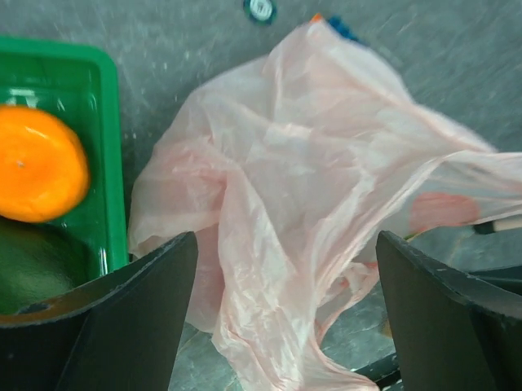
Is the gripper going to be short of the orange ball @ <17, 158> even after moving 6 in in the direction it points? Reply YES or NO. NO
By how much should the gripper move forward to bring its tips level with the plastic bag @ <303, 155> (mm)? 143
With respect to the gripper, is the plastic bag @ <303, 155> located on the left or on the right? right
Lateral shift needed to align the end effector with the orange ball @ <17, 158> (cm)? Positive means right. -18.4
